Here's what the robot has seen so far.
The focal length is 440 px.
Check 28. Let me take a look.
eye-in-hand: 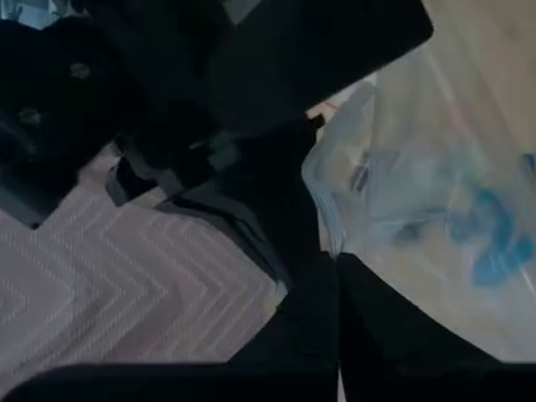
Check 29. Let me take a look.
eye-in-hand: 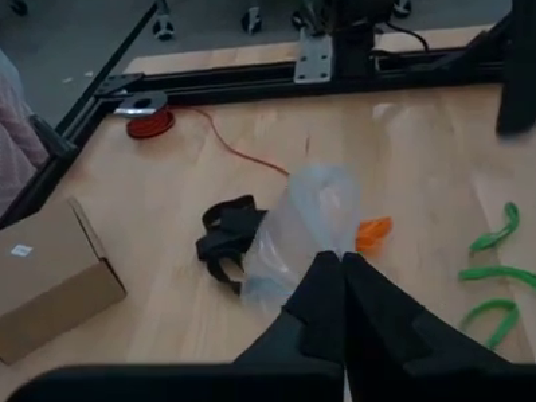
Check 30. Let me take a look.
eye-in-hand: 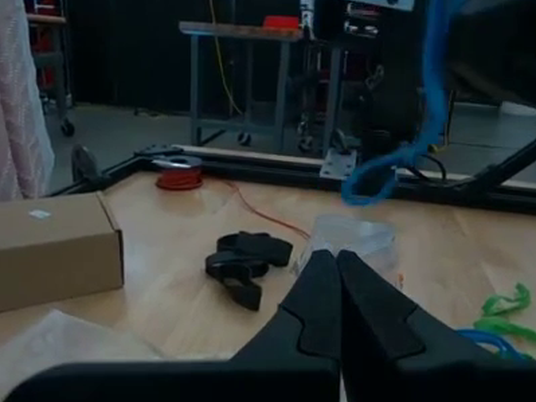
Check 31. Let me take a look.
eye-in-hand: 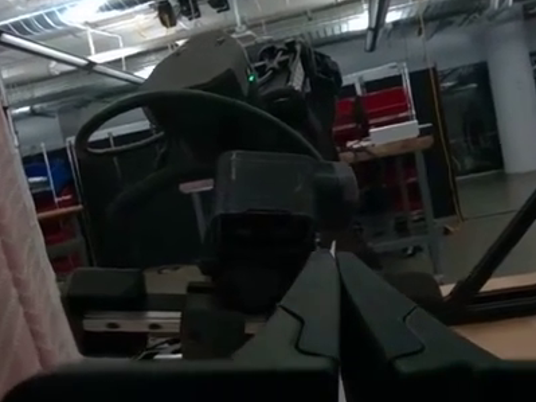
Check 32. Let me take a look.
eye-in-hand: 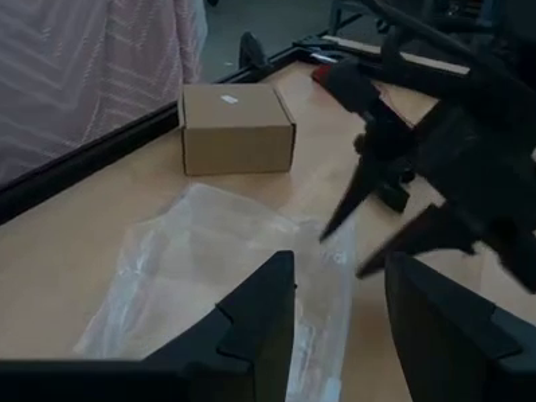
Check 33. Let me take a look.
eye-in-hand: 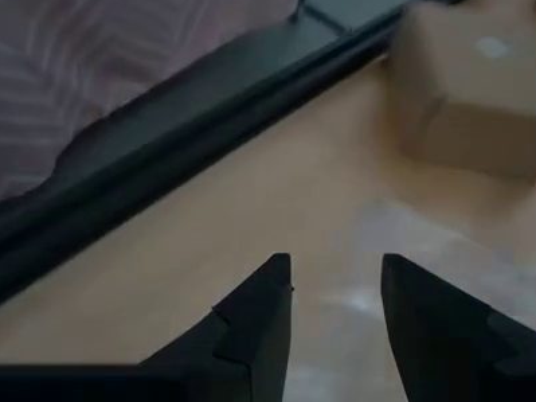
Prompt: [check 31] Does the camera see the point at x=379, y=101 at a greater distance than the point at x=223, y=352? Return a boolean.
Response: true

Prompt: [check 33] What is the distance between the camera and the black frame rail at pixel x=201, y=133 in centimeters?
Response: 23.0 cm

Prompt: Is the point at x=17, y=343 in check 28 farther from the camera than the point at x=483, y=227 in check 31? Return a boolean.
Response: false

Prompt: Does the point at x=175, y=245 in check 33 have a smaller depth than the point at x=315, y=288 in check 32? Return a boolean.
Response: true

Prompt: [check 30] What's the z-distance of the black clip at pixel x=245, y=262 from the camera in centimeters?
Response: 38.5 cm

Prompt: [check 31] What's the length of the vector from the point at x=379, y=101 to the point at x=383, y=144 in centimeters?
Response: 93.0 cm

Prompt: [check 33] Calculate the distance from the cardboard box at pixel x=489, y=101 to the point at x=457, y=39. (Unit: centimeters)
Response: 5.6 cm

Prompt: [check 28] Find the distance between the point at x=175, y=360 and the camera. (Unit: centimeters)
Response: 113.0 cm

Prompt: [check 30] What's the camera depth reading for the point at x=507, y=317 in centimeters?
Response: 34.8 cm

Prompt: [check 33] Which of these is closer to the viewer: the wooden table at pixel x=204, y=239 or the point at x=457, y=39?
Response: the wooden table at pixel x=204, y=239

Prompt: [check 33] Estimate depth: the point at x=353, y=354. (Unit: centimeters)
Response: 19.0 cm

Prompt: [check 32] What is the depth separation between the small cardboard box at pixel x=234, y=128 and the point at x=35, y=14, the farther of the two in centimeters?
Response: 56.8 cm

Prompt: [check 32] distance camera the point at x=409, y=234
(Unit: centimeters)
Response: 28.0 cm

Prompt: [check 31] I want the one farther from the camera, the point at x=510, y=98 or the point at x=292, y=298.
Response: the point at x=510, y=98

